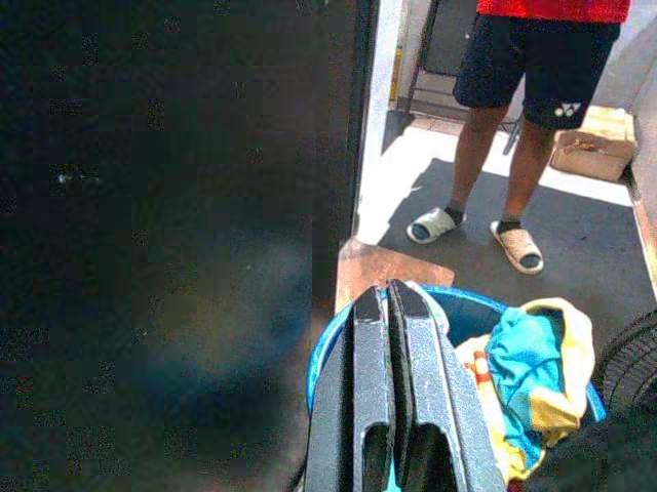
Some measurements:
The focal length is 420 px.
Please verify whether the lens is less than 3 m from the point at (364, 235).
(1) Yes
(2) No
(1) Yes
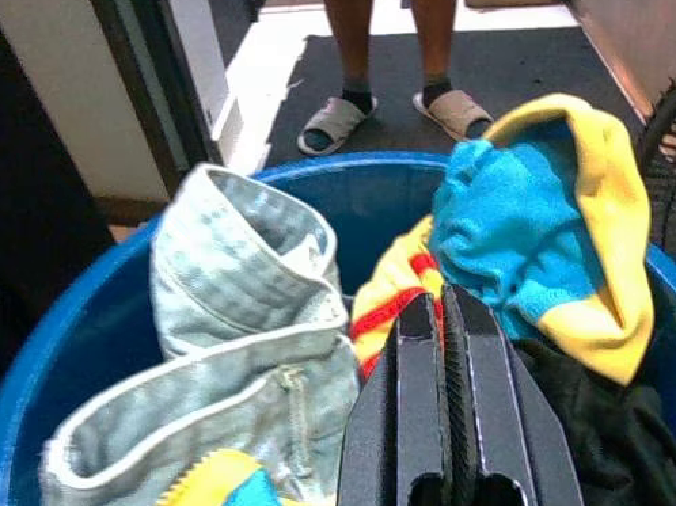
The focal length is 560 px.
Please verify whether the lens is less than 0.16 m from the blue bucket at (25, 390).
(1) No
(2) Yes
(1) No
